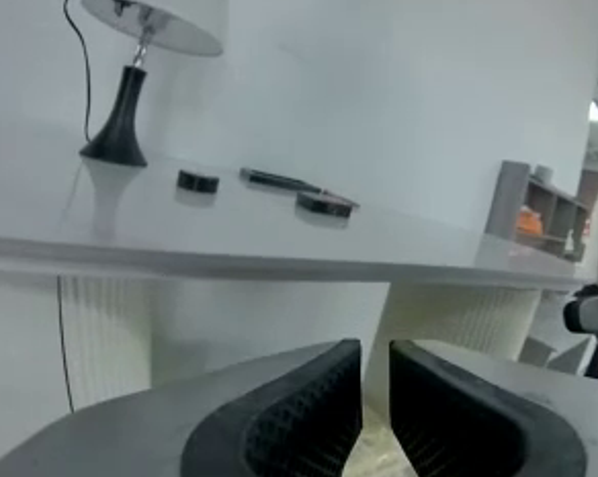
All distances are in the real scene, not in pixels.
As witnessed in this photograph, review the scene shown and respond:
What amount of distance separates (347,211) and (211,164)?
401mm

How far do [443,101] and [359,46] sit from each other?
366mm

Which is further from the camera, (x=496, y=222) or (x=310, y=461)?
(x=496, y=222)

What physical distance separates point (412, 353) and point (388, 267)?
154 mm

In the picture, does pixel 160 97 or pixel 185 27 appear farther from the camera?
pixel 160 97

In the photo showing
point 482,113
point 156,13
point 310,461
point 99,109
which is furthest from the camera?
point 482,113

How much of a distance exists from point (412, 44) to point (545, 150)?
105.6cm

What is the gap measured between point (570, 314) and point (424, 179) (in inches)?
33.37

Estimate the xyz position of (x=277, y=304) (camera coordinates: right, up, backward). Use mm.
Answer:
(-60, -178, -854)

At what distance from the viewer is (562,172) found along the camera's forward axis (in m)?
1.372

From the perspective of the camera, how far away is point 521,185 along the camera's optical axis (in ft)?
3.350

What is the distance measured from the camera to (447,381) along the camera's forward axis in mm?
76

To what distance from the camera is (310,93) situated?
728 millimetres

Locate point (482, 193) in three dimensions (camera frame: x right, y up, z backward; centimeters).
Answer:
(73.6, 17.0, -109.5)

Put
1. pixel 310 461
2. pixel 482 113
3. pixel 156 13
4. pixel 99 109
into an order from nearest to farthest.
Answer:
pixel 310 461 < pixel 156 13 < pixel 99 109 < pixel 482 113

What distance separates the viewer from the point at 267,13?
2.053 ft

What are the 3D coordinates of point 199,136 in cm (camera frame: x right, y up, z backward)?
(-22.7, 22.2, -67.0)

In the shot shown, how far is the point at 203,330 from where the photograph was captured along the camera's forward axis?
0.796 m

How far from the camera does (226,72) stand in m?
0.643

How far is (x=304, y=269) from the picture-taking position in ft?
0.722

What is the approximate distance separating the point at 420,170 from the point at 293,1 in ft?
2.088

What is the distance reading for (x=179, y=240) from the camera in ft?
0.665

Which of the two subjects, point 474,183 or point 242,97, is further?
point 474,183
